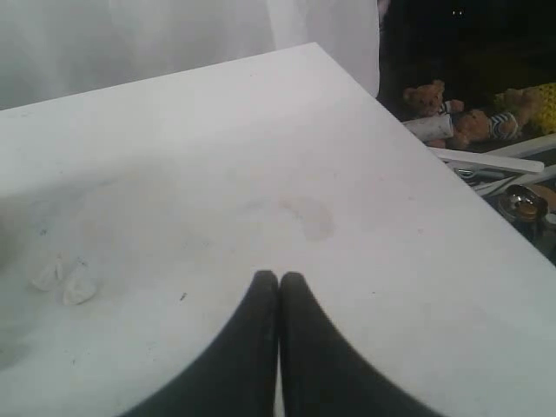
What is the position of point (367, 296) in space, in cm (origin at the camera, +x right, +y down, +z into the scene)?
(6.5, 7.7, 30.7)

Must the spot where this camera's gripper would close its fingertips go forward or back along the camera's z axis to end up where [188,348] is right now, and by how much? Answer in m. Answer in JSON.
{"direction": "forward", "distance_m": 0.172}

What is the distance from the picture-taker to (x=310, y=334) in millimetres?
84

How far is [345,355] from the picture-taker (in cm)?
7.7

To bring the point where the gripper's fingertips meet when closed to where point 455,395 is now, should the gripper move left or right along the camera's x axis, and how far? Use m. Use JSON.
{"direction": "right", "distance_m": 0.103}

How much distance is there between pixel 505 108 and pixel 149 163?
4.630 ft

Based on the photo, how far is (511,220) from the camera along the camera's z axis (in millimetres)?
1147

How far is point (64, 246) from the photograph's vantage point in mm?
385

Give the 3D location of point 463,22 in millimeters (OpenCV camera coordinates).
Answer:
(768, -691, 1783)

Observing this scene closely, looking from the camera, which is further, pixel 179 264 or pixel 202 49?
pixel 202 49

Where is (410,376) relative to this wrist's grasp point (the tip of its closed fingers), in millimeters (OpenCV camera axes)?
(81, 81, 140)

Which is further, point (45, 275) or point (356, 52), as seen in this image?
point (356, 52)

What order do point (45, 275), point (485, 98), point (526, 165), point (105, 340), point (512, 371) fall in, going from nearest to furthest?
point (512, 371), point (105, 340), point (45, 275), point (526, 165), point (485, 98)

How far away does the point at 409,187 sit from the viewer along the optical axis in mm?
393

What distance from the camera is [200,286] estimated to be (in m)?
0.332

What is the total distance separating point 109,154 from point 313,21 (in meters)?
0.418

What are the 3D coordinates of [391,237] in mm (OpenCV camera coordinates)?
(93, 39, 348)

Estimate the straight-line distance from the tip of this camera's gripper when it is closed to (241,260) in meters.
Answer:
0.231

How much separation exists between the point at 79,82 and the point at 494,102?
1382 millimetres

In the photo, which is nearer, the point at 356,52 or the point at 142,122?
the point at 142,122

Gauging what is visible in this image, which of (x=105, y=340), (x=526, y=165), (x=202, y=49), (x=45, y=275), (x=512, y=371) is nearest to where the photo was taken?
(x=512, y=371)

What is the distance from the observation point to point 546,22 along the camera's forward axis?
1.888m

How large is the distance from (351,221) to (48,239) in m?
0.275

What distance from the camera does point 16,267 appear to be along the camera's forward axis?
371 mm

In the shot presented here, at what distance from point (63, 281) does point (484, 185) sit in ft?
4.019

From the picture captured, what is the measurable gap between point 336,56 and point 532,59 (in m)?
1.373

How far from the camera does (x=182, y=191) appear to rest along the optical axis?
427 millimetres
